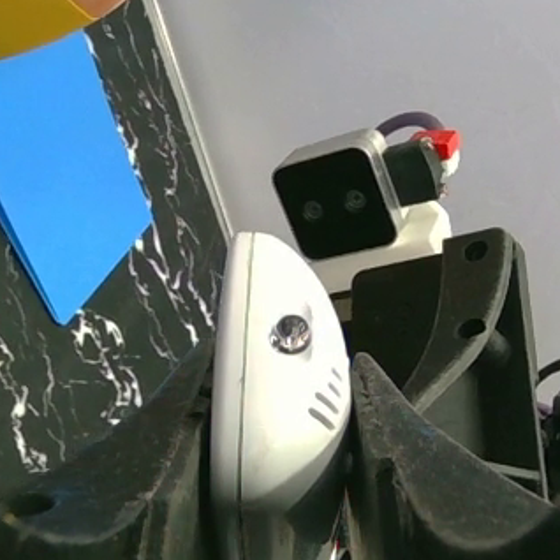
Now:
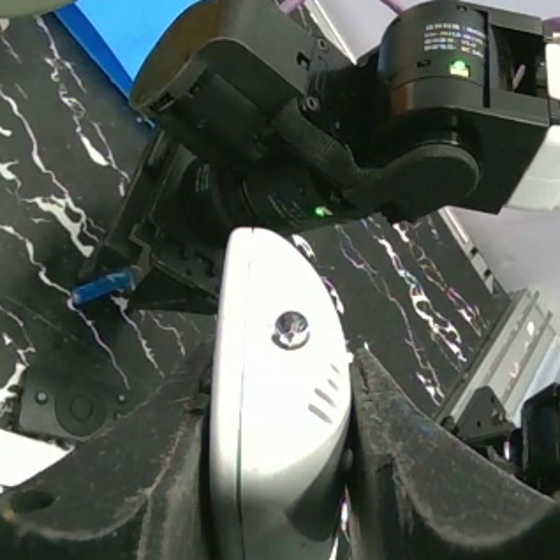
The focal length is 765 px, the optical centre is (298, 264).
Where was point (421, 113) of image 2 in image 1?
hidden
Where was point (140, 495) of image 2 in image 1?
on the gripper
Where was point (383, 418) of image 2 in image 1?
on the gripper
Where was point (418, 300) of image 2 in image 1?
hidden
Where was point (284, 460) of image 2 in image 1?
moved
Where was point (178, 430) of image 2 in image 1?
on the gripper
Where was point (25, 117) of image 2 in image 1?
out of view
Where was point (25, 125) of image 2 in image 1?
out of view
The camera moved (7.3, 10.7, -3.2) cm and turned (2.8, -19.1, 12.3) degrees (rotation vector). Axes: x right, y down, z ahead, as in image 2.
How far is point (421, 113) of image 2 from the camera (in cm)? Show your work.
Same point in image 1: hidden, so can't triangulate
Estimated depth: about 29.2 cm
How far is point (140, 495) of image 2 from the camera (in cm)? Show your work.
Same point in image 1: it moves with the camera, so can't triangulate
Estimated depth: about 7.6 cm
